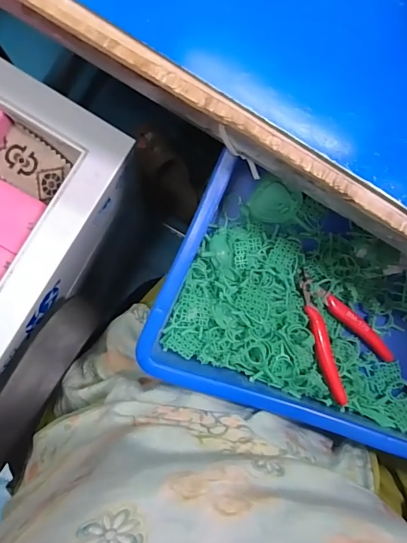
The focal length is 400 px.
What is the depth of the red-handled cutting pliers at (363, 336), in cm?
36.7
